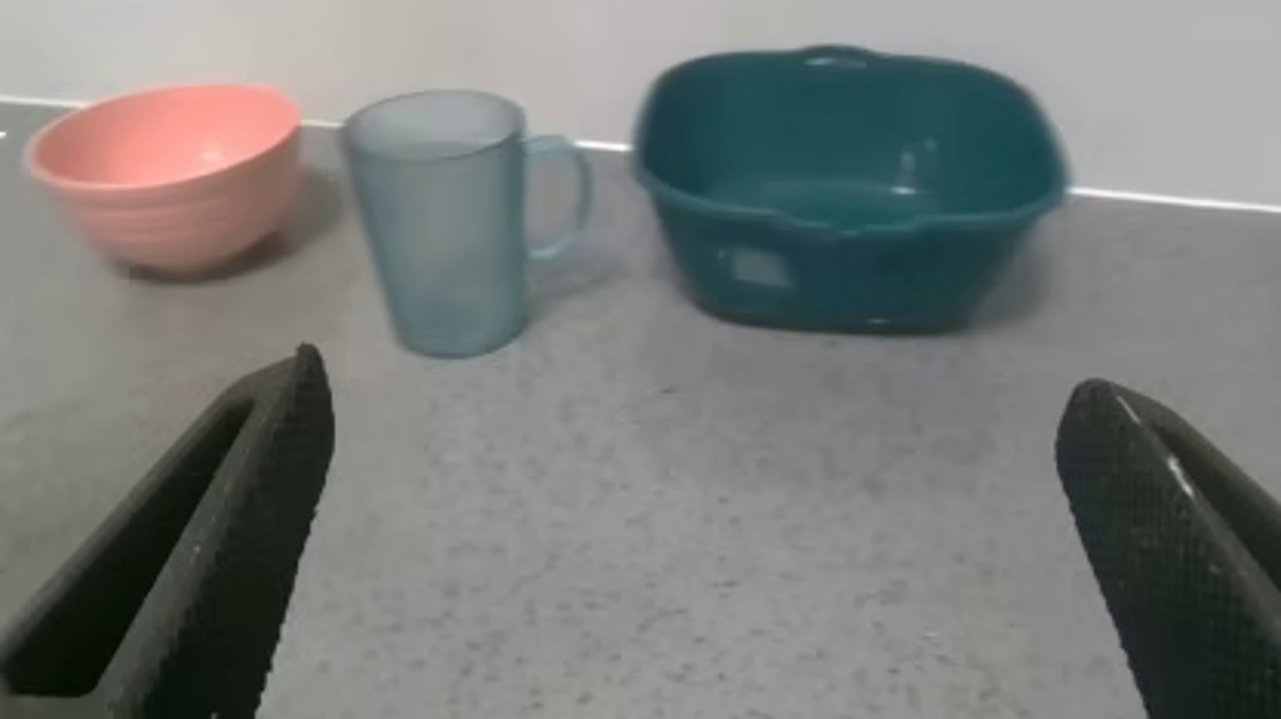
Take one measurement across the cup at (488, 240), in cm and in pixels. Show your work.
Physical size ≈ 12.4 cm
Endpoints: (445, 92), (516, 334)
Size in the image = √((516 − 445)² + (334 − 92)²) = 252 px
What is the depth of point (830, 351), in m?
0.50
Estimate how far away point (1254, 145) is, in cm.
58.3
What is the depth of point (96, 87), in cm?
76.5
